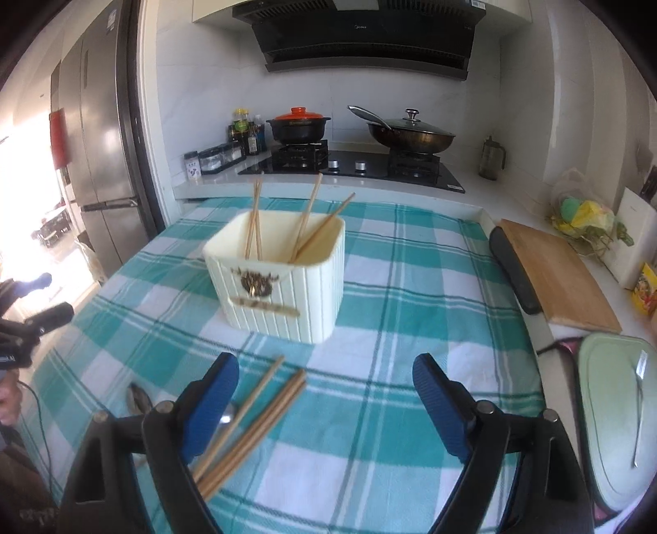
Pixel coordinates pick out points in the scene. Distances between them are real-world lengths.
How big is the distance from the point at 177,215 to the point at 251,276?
787mm

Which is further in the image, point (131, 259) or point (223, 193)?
point (223, 193)

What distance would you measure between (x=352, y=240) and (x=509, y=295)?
34.0 centimetres

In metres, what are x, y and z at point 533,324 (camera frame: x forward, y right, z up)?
(0.283, 0.318, -0.061)

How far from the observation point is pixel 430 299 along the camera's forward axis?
379 mm

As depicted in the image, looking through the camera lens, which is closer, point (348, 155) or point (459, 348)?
point (459, 348)

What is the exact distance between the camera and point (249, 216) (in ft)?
1.18

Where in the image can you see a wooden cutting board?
(559, 275)

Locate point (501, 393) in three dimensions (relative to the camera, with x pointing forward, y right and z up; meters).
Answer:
(0.242, 0.227, -0.139)

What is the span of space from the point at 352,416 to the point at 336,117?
1.19m

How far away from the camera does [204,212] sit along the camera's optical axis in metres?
0.68

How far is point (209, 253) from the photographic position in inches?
11.13

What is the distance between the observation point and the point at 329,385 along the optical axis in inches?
10.97

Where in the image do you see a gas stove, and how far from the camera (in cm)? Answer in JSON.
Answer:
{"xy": [353, 166], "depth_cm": 78.5}

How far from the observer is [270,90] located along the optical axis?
95.7 cm

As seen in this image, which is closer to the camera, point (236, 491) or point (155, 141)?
point (236, 491)

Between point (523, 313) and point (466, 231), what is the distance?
31.0 centimetres

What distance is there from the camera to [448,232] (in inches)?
21.86

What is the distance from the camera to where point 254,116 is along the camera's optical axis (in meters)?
1.04

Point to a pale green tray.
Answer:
(612, 415)
